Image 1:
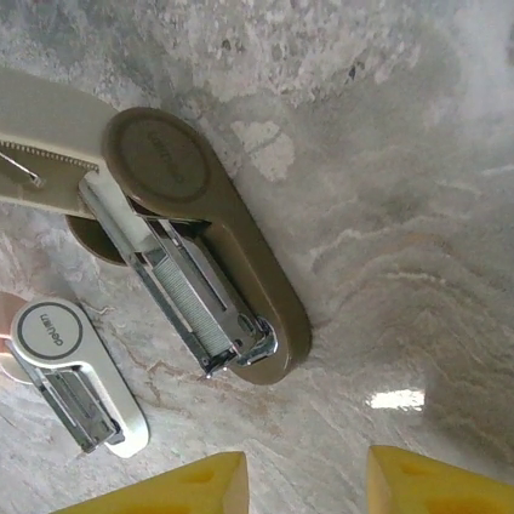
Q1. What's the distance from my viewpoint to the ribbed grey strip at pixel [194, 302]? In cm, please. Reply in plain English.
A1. The depth is 10.5 cm.

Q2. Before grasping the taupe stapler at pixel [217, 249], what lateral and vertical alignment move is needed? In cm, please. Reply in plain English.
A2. I'd say 1.9 cm left and 3.6 cm up.

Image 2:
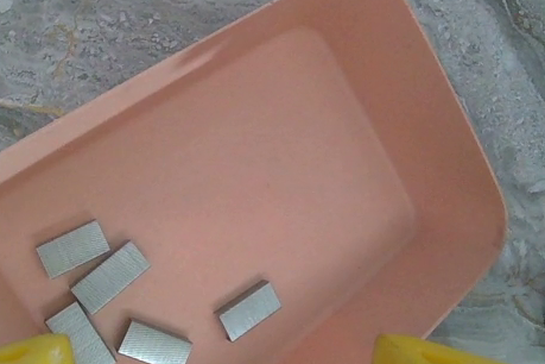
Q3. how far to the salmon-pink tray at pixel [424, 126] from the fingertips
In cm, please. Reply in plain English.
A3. About 15.1 cm from the salmon-pink tray at pixel [424, 126].

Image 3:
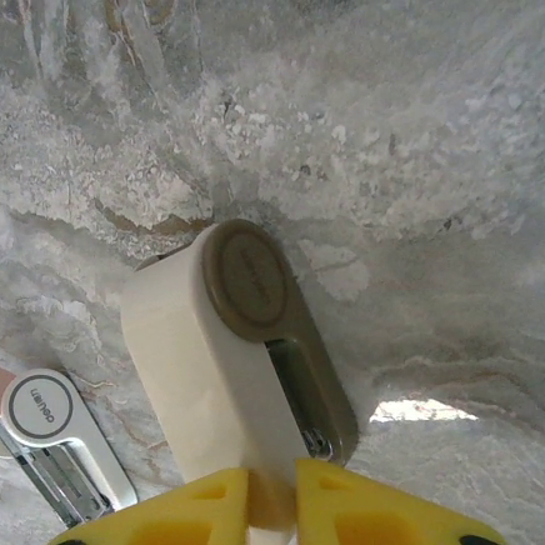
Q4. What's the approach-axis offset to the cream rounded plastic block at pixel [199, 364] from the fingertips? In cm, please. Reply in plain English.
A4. Looks like 0.6 cm.

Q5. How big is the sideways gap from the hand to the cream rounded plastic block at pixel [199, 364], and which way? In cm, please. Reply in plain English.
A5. Close to 1.3 cm left.

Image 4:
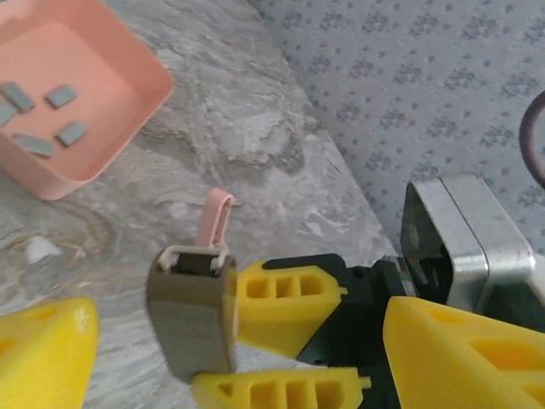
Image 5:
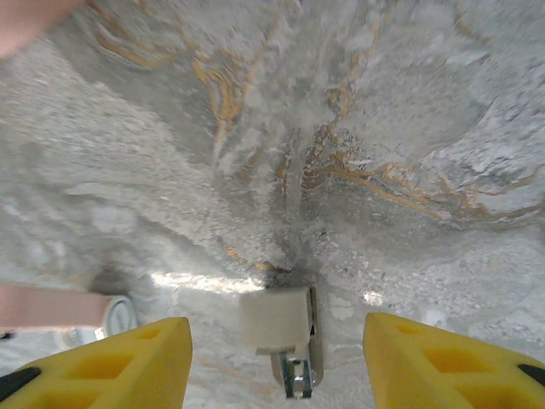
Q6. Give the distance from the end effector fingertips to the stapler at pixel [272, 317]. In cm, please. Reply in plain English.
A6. Approximately 0.5 cm.

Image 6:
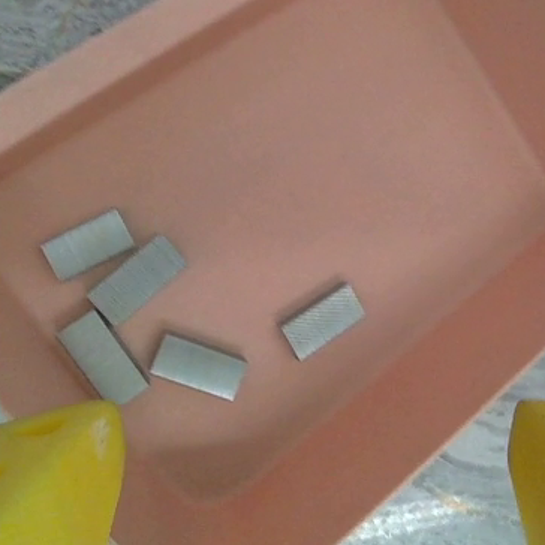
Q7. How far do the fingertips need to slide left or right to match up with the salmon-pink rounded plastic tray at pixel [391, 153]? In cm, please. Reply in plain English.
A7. Roughly 2.5 cm right for the salmon-pink rounded plastic tray at pixel [391, 153].

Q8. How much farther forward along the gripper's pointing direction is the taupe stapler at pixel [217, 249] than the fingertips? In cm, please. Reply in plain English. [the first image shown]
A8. The taupe stapler at pixel [217, 249]: 2.9 cm.

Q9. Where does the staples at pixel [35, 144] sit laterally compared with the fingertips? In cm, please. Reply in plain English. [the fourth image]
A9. Maybe 15.2 cm left.

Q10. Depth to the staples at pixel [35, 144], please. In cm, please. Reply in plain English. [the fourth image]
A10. Estimated at 28.4 cm.

